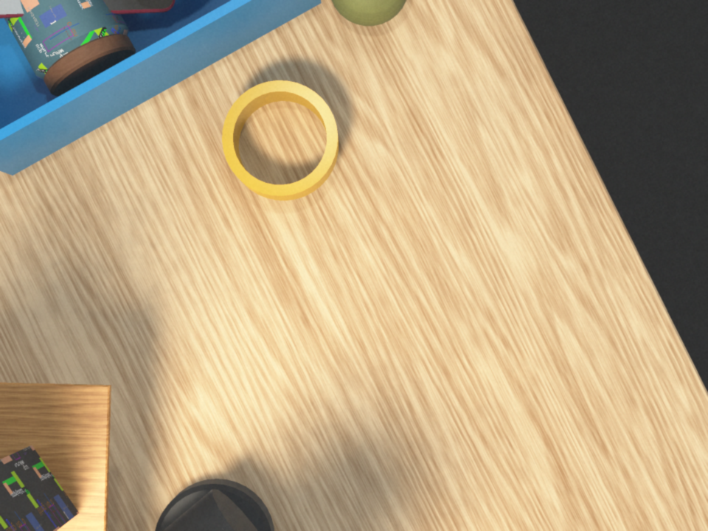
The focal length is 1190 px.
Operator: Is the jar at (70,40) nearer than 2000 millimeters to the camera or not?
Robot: Yes
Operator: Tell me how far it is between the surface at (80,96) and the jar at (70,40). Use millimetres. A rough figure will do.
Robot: 59 millimeters
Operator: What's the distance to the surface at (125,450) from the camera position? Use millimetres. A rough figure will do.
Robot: 1005 millimeters
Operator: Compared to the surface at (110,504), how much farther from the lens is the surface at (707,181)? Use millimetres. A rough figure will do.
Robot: 720 millimeters
